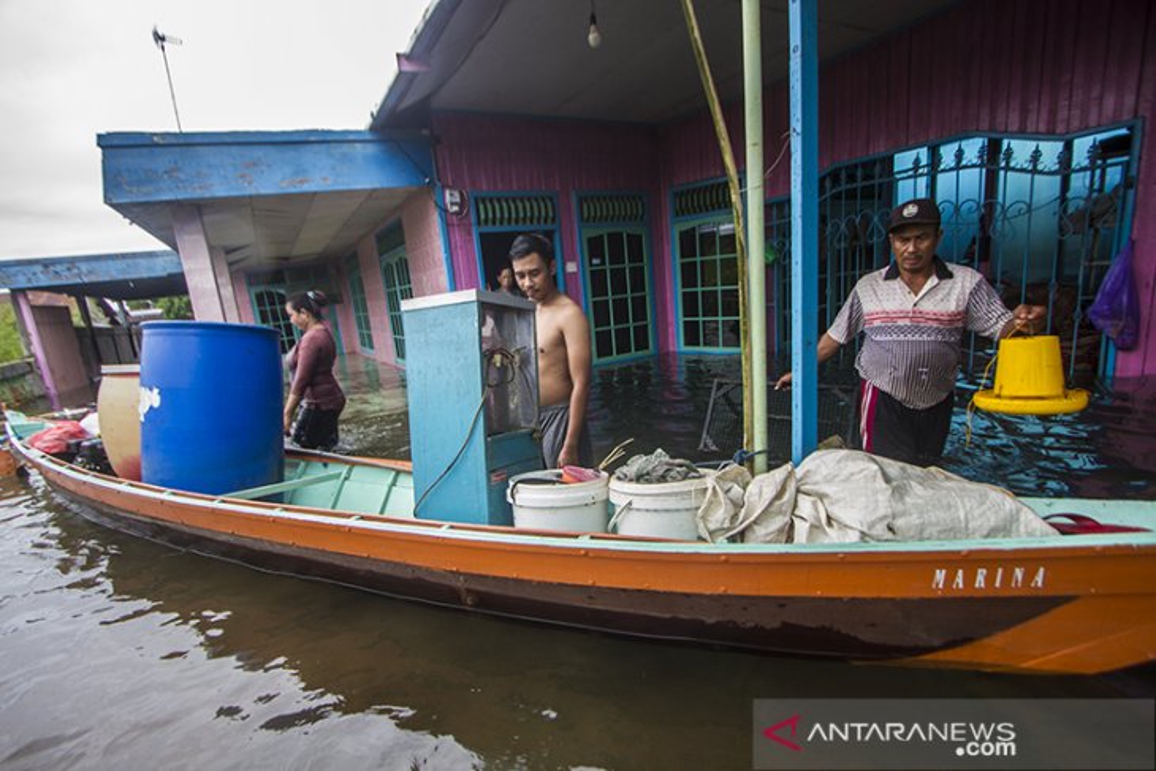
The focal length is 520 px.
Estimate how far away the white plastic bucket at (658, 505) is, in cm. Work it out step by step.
Opposite edges: (608, 498), (705, 497)
Physical span ≈ 38.6 cm
Span in the image = sqrt((705 - 608)^2 + (498 - 497)^2) = 97 px
Distance from the camera = focal length * physical span / span in the image = 520 * 38.6 / 97 = 206.9 cm
